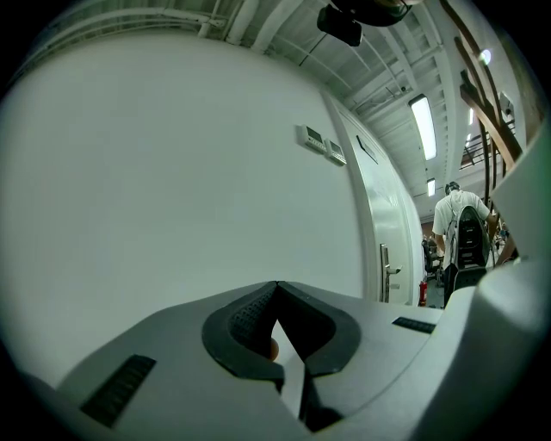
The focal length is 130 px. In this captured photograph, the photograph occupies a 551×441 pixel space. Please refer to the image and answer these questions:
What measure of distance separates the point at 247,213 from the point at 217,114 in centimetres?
24.3

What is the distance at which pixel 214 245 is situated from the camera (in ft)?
0.597

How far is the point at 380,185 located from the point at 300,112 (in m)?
0.684

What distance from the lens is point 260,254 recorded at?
214 mm

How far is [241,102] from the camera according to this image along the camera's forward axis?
10.79 inches

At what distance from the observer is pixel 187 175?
0.595 feet

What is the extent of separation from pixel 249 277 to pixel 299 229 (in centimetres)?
13.7

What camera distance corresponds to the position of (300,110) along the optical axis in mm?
407

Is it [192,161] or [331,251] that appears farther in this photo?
[331,251]

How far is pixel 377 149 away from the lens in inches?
38.88

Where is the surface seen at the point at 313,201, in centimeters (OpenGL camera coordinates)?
(9.6, 4.3, -31.0)

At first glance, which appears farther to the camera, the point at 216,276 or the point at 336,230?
the point at 336,230

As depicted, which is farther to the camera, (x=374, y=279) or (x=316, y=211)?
(x=374, y=279)

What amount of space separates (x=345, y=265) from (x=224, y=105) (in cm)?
52.6

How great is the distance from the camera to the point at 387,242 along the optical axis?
0.573 meters

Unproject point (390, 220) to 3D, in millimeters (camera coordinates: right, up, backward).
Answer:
(742, -3, -673)

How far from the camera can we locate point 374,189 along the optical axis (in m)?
0.607
